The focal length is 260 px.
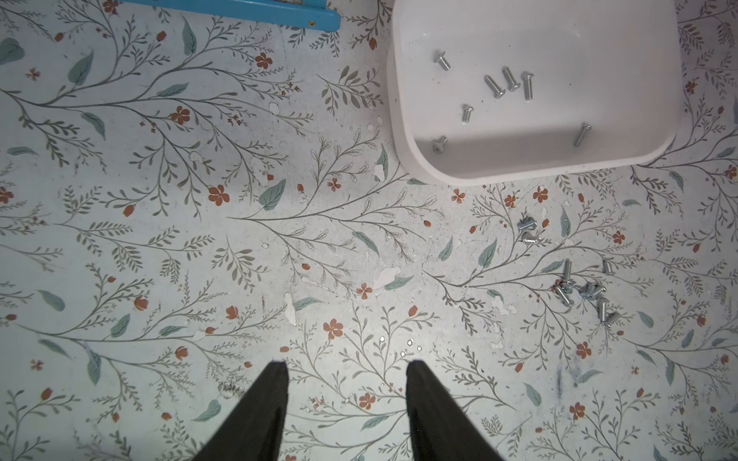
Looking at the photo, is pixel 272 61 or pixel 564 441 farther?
pixel 564 441

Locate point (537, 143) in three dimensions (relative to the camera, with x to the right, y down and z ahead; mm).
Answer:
(193, -84, 270)

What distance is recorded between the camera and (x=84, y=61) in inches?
9.04

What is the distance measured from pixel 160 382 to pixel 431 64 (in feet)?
1.27

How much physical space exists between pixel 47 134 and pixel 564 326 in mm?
534

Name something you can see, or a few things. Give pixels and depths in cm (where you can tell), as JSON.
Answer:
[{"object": "storage box", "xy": [401, 119]}, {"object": "screws", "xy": [565, 297], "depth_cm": 27.3}]

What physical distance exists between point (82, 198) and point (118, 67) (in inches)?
4.54

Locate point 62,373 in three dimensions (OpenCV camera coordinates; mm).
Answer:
(-263, 124, 233)

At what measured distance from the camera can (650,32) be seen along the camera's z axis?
0.766ft

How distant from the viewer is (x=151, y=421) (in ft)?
0.79

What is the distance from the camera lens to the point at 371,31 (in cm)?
25.7

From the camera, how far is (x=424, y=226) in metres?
0.26

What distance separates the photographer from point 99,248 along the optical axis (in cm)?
23.4

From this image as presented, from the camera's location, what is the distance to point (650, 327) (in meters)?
0.29

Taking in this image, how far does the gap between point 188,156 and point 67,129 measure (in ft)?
0.34

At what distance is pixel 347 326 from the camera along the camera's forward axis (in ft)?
0.85

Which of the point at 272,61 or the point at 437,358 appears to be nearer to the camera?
the point at 272,61

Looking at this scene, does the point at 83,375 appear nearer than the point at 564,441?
Yes
